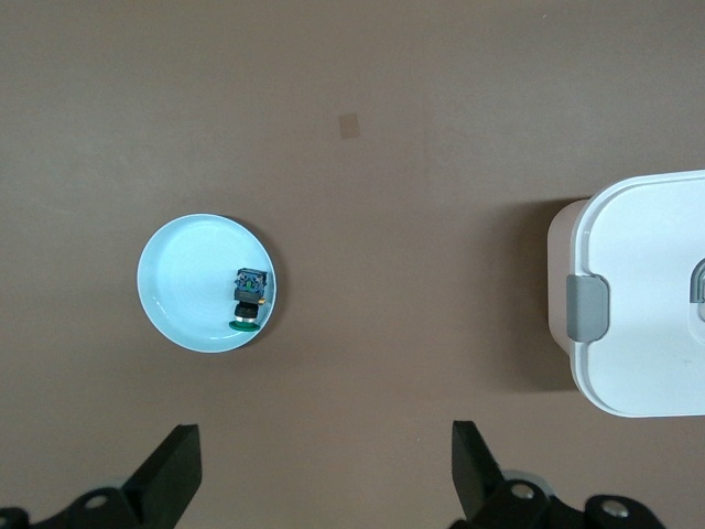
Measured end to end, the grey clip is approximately 0.07 m.
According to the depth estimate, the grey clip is 0.41 m from the camera.
